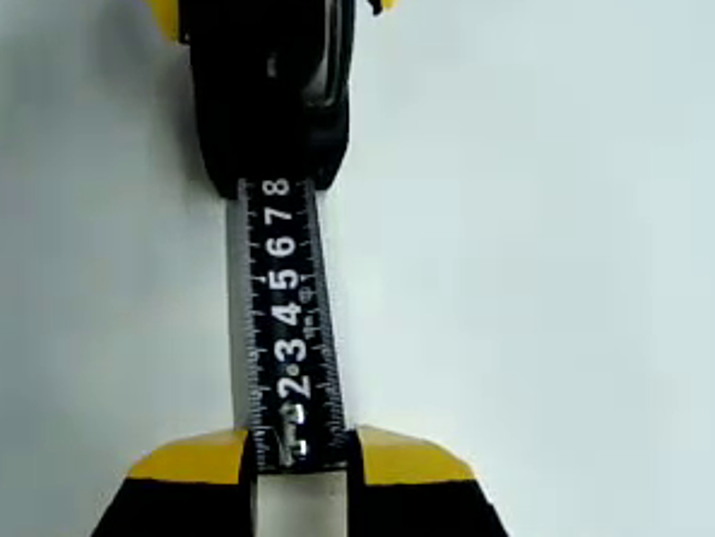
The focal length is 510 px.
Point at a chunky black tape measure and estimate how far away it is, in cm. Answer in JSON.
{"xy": [297, 420], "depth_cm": 11.5}
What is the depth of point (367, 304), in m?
0.147
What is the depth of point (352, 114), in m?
0.185
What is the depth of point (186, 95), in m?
0.188
